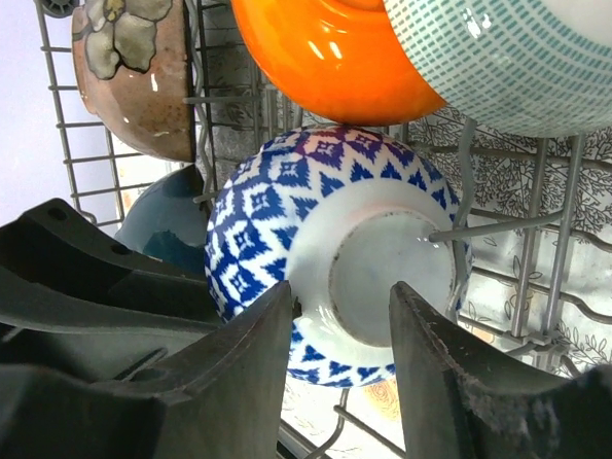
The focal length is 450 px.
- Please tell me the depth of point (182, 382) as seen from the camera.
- 69 millimetres
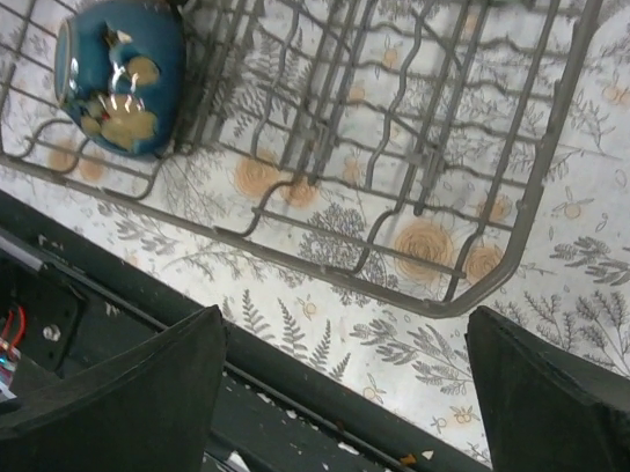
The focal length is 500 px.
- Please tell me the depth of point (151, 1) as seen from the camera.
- 370 millimetres
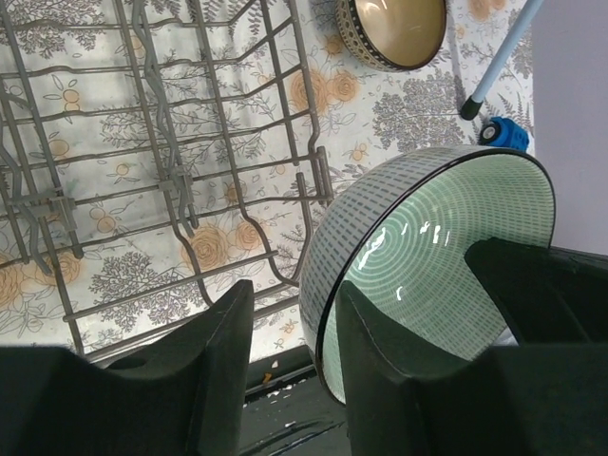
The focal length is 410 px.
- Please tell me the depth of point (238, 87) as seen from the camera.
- 343 millimetres
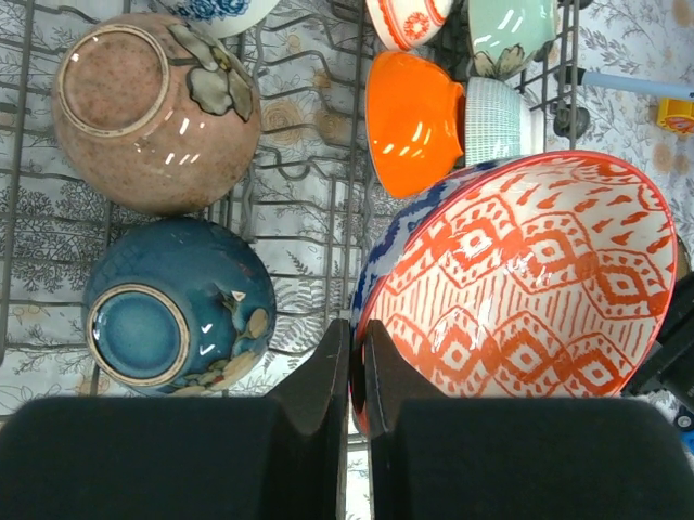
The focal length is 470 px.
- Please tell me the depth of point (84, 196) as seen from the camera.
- 341 millimetres
